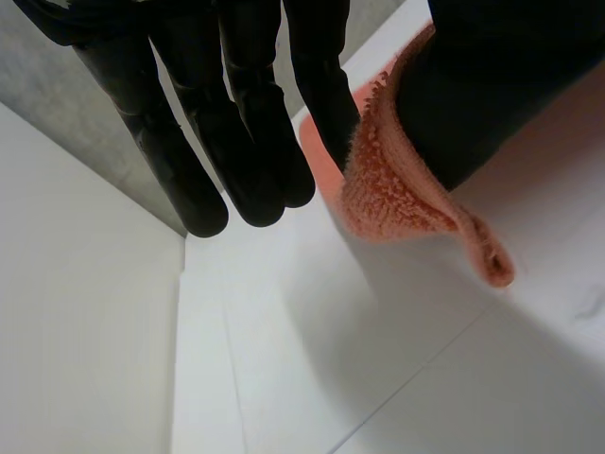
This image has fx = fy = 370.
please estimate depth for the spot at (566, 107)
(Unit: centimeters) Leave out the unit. 21.5
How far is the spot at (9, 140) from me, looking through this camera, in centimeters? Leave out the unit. 47.9
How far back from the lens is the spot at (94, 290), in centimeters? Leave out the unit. 36.9
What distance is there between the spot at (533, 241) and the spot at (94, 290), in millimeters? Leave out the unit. 377
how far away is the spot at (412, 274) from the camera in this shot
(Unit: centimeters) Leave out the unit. 21.7
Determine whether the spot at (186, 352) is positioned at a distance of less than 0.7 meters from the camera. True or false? True.
